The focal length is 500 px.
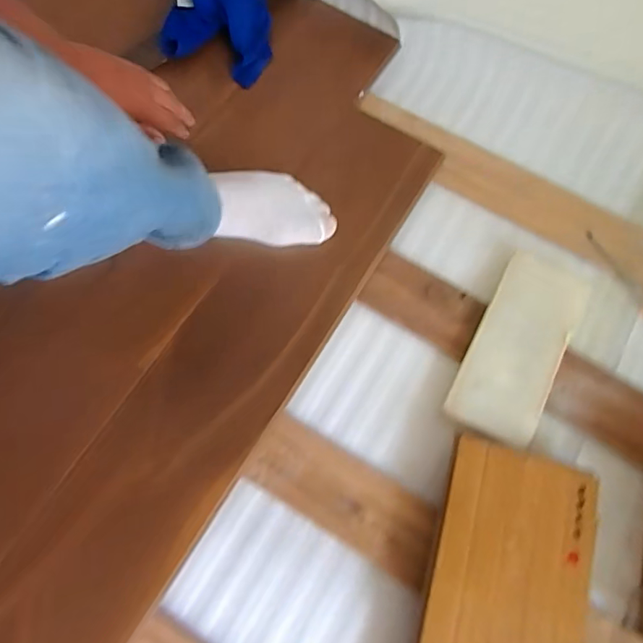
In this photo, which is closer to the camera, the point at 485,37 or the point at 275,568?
the point at 275,568

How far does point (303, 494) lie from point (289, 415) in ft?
0.284

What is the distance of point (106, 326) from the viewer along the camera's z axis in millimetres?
597

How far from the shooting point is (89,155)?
9.23 inches

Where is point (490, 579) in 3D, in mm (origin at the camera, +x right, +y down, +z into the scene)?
(169, 257, 506)

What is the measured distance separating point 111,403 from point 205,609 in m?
0.235

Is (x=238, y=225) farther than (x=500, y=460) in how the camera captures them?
Yes

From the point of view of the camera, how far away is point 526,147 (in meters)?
0.703

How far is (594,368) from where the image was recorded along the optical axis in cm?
58.1

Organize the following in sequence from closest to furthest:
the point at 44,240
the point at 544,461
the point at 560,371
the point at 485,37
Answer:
the point at 44,240 < the point at 544,461 < the point at 560,371 < the point at 485,37

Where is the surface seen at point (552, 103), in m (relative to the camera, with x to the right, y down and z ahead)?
(0.321, -0.303, 0.660)

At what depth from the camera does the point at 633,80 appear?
1.966 ft

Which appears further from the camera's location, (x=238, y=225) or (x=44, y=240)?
(x=238, y=225)

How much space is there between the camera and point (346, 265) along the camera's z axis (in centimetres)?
61.7

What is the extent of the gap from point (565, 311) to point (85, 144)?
55.6cm

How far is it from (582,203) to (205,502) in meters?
0.597

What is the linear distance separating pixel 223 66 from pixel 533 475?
0.673 meters

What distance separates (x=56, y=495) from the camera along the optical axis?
1.762 ft

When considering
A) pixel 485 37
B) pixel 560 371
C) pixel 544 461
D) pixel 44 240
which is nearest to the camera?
pixel 44 240

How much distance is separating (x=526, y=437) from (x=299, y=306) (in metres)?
0.299

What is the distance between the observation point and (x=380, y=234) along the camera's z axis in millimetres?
624

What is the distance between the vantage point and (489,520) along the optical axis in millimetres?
521

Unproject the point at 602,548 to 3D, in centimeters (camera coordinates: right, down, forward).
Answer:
(30.1, 24.2, 53.6)
